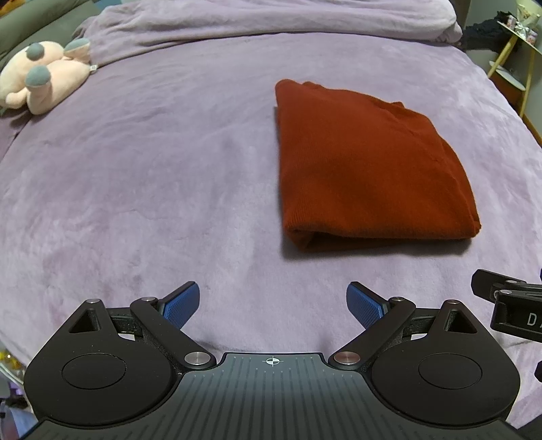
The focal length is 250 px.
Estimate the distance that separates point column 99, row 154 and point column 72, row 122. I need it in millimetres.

234 millimetres

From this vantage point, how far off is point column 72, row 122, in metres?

0.435 metres

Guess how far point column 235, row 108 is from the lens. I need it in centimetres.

38.6 centimetres

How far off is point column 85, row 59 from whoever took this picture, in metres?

0.546 metres

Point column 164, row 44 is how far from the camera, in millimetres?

591 millimetres

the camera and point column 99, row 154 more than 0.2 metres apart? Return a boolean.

true

